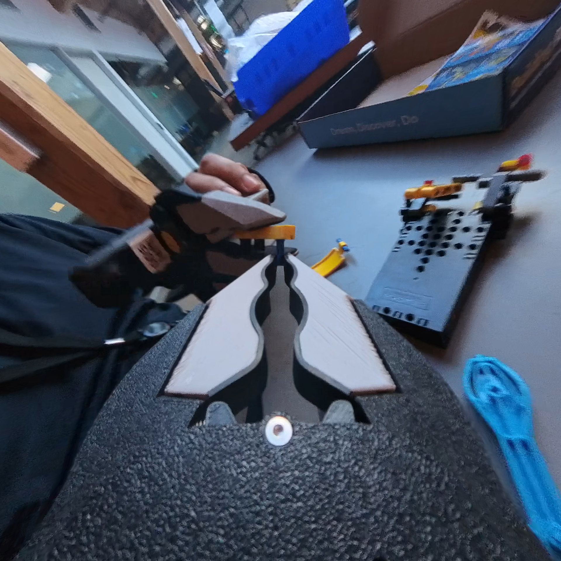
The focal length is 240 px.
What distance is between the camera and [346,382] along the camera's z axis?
66 millimetres

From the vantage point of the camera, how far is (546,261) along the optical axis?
0.508 feet

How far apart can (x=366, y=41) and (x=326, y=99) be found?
0.792ft

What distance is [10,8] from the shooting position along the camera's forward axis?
8.661ft

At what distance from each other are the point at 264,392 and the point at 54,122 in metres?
0.907

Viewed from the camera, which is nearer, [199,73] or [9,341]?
[9,341]

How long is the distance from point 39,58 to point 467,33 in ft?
15.521

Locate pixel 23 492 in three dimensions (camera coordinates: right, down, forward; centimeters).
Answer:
(-18.8, 15.5, 17.2)

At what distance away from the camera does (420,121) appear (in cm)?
28.4

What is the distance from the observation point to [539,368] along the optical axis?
12.9 centimetres

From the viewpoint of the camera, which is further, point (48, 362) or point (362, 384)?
point (48, 362)

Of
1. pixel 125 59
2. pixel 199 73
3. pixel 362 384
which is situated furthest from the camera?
pixel 125 59

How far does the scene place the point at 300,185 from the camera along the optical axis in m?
0.430

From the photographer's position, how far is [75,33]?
3415mm

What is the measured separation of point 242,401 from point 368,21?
2.171 ft

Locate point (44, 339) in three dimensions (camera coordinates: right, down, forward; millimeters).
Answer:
(-233, 58, 232)

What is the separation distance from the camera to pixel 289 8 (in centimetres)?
450.0

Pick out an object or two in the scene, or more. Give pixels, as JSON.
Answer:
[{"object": "small dark pin", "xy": [280, 250]}]
